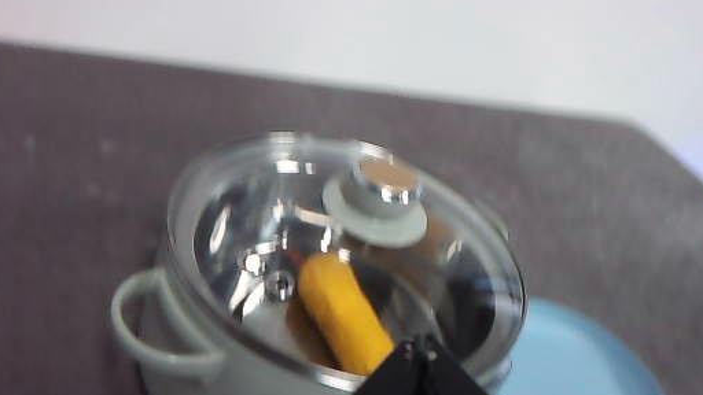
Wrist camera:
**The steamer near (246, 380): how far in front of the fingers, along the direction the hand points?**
~16.0 cm

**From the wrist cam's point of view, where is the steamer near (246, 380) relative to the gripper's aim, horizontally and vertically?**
left 8.9 cm, down 11.4 cm

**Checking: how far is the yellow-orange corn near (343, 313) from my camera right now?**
~43.1 cm

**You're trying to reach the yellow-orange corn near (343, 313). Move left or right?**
left

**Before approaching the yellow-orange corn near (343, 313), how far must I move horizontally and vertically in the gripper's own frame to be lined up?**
left 5.2 cm, down 13.3 cm

